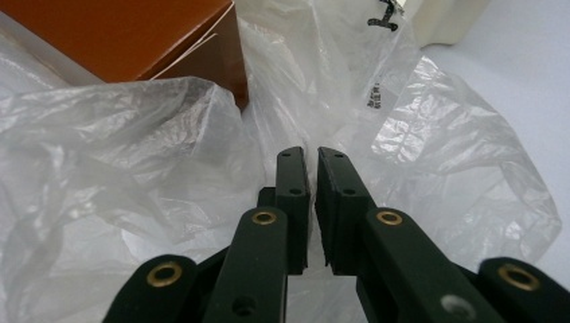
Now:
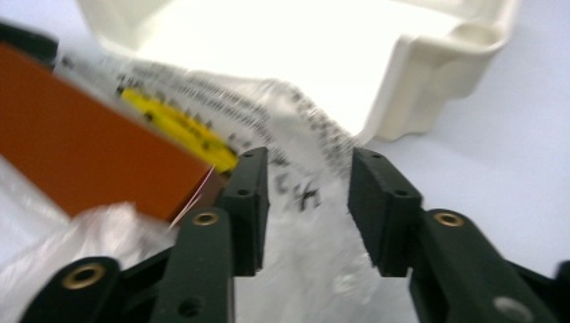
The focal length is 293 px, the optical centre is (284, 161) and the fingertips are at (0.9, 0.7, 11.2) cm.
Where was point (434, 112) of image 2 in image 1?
[468, 22]
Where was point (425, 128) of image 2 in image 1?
[455, 39]
